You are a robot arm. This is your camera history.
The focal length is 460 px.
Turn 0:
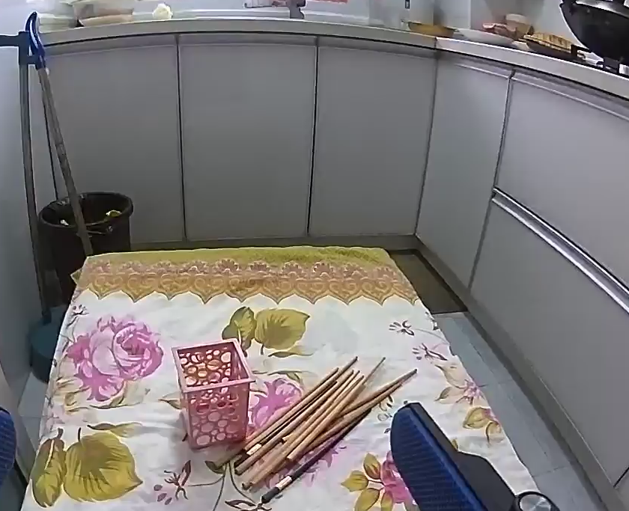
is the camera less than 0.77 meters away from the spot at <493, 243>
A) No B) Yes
A)
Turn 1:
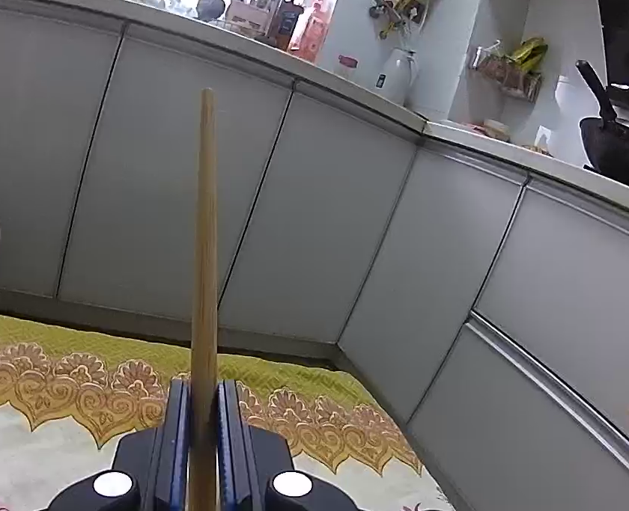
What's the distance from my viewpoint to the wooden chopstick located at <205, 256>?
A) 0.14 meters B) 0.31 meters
A)
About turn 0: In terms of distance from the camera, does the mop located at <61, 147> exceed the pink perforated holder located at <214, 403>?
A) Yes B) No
A)
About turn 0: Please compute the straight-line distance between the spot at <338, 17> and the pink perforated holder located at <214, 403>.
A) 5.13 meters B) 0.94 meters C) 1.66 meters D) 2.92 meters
C)
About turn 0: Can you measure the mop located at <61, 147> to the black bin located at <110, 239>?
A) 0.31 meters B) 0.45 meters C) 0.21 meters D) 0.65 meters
A)
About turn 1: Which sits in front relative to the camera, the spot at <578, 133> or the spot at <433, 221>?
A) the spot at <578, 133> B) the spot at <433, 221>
B)
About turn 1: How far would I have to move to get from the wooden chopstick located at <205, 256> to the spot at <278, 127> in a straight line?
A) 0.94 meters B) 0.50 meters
A)
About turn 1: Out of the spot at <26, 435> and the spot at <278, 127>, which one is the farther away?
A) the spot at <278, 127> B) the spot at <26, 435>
A)
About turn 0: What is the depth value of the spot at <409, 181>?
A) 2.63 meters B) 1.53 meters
B)
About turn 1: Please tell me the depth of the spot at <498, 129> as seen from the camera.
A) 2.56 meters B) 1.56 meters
B)
